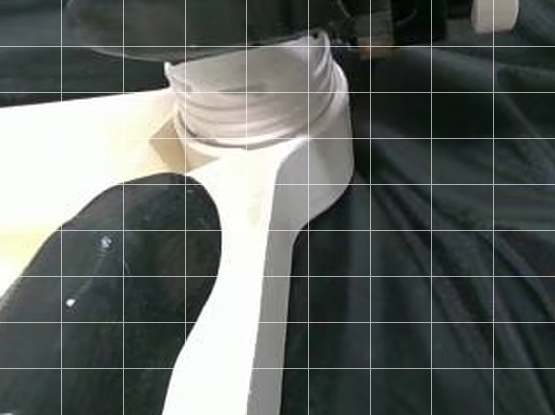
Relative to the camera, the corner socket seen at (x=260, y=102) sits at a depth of 0.20 meters.
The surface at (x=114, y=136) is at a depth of 0.23 meters.
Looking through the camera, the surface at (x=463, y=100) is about 0.25 meters away.
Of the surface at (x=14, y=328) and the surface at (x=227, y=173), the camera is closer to the surface at (x=14, y=328).
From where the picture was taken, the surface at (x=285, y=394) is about 0.18 meters away.
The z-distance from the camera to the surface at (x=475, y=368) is 0.18 meters.
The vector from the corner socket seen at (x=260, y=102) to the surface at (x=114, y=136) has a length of 0.06 meters.
